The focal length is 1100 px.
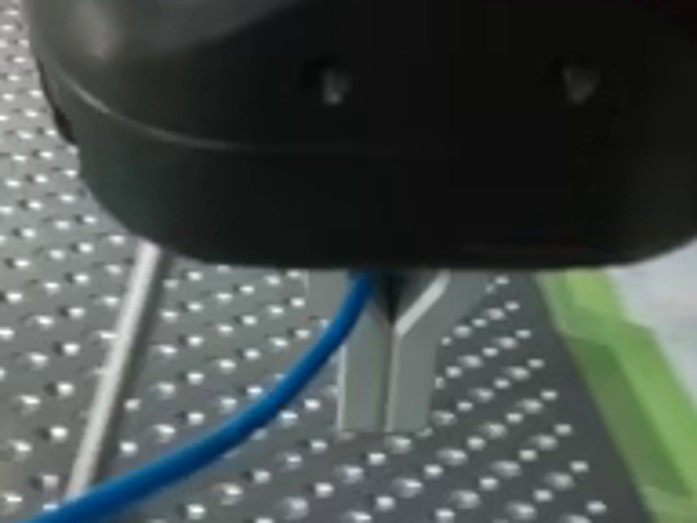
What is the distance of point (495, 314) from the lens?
18.16 inches

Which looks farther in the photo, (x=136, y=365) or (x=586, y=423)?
(x=586, y=423)

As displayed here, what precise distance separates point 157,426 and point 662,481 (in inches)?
7.45

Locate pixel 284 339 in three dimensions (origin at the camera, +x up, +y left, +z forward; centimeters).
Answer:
(-2.7, 2.2, 38.6)

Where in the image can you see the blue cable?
(70,517)

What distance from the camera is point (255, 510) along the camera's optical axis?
0.308 meters

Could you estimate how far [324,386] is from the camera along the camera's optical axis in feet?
1.212

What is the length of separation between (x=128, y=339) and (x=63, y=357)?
0.304 feet

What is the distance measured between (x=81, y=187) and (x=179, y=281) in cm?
6.3

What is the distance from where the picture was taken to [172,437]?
1.053 feet

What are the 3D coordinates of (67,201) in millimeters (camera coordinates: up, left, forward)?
(22, 105, 413)

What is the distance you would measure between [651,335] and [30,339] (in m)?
0.285

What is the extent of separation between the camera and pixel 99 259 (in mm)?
386

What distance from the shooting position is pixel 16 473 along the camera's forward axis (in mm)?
285

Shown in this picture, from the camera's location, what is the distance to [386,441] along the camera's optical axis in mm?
358

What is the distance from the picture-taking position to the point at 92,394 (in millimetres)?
324

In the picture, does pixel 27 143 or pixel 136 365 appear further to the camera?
pixel 27 143

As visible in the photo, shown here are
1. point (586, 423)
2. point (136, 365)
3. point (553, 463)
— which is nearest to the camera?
point (136, 365)
